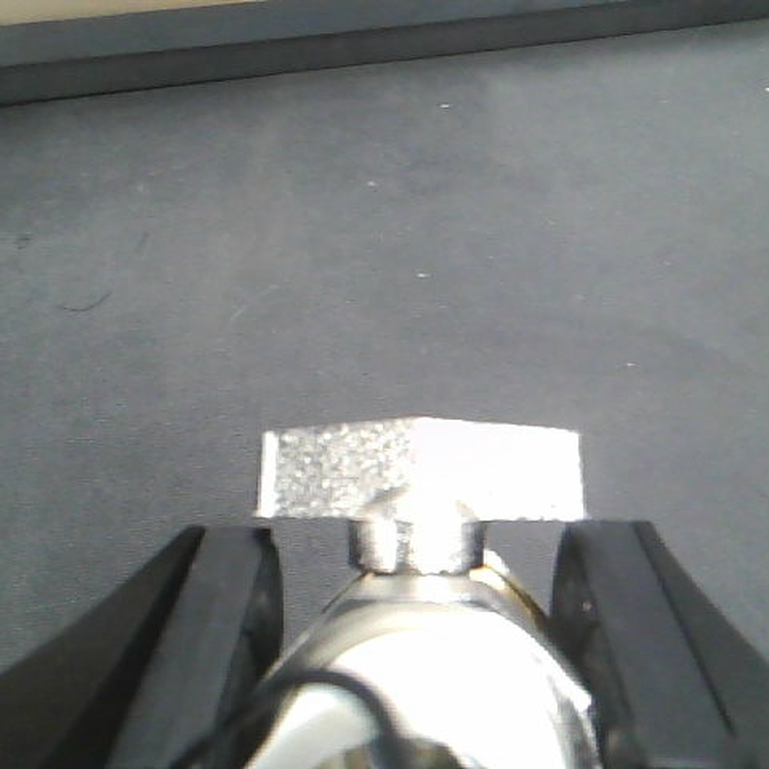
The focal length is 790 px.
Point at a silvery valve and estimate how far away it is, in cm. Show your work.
Pixel: (417, 484)
Endpoints: (260, 495), (582, 495)
Size in pixels = 582 - 260 = 322 px
Actual size ≈ 5.0 cm
Depth = focal length · actual size / size in pixels = 790 · 5.0 / 322 = 12.3 cm
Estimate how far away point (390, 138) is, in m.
0.737
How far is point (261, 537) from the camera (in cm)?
11.0
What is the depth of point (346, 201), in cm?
68.6
